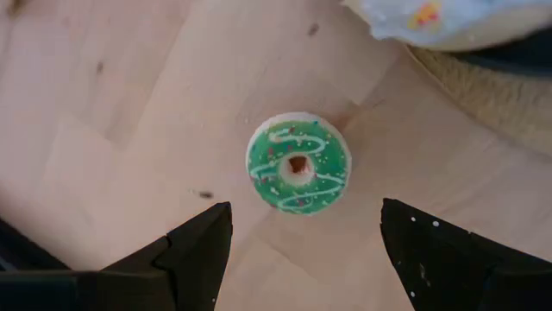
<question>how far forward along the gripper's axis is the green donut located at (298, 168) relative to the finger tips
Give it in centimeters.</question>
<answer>About 2.6 centimetres</answer>
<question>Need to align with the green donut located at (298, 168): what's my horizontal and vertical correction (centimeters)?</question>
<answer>Left 0.0 centimetres; up 0.5 centimetres</answer>
